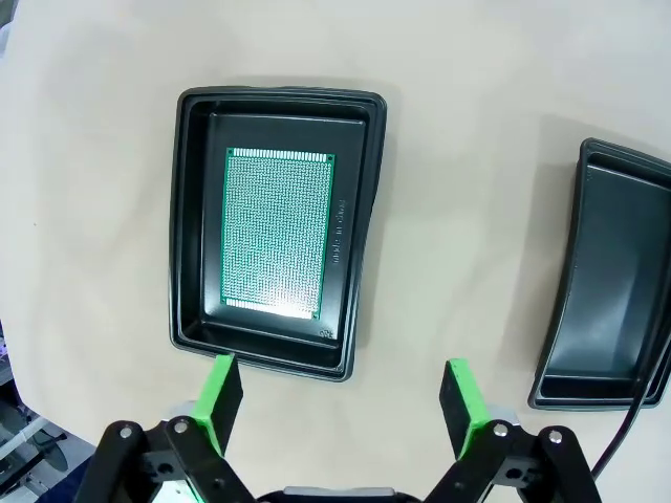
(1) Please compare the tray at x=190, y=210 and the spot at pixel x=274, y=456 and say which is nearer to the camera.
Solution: the tray at x=190, y=210
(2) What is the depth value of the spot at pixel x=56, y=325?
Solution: about 327 mm
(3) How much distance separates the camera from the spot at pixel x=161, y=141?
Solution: about 264 mm
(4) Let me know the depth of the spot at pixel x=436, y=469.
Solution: about 289 mm
